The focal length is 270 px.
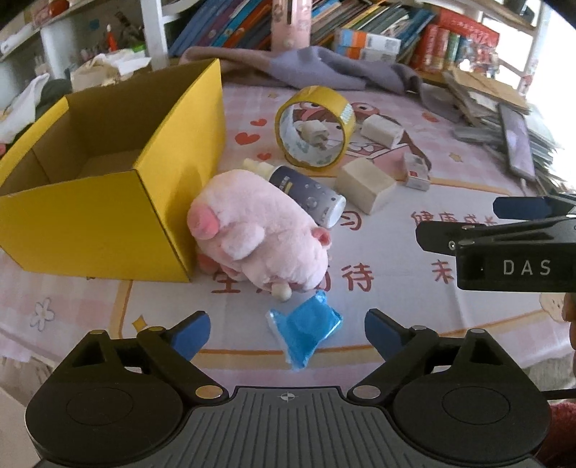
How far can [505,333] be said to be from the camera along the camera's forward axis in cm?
19.0

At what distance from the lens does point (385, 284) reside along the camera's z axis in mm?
220

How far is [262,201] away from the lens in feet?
0.577

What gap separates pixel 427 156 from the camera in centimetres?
34.2

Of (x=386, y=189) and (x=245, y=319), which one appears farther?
(x=386, y=189)

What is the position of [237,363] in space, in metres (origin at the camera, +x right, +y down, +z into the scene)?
(-0.037, 0.083, 0.178)

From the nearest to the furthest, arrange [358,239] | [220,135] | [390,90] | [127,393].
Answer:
[127,393] → [358,239] → [220,135] → [390,90]

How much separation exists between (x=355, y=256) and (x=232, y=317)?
0.119 meters

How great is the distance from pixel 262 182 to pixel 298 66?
368mm

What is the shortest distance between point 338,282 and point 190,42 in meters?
0.668

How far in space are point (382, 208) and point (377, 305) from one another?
11.4 cm

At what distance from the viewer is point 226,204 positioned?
16.2 cm

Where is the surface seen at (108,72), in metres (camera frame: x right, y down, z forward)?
(-0.333, -0.324, 0.328)

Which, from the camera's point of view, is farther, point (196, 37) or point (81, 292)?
point (196, 37)

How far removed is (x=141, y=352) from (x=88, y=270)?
0.177 meters

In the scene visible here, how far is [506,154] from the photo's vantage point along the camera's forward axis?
335 mm

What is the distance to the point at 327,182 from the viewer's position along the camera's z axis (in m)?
0.291

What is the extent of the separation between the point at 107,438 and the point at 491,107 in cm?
62.1

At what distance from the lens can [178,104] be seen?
159 mm

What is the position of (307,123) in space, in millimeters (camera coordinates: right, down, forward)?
(24, -161, 320)

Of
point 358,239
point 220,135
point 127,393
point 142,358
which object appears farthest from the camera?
point 220,135

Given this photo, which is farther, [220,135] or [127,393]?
[220,135]

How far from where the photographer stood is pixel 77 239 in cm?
15.7
